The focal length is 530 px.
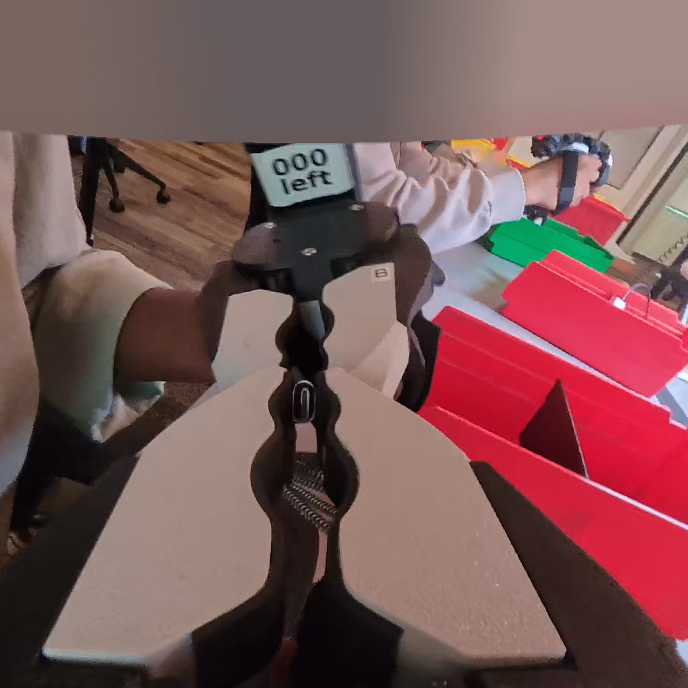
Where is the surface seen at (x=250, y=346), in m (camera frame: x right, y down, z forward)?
(-0.032, 0.002, 0.177)

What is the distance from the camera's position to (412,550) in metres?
0.07

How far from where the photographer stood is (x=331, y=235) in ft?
0.75

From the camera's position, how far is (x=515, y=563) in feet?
0.25

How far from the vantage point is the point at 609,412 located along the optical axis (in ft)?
1.82

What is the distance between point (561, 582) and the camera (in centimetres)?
7.2

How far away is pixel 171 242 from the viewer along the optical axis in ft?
8.36

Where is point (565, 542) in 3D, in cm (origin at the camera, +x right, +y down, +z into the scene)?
(3.3, 3.0, 7.9)

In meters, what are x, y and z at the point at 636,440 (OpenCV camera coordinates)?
(0.295, 0.104, 0.557)

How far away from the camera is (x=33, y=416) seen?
291mm

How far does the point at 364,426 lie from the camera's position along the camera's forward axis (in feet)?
0.34

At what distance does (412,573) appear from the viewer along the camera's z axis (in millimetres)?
72
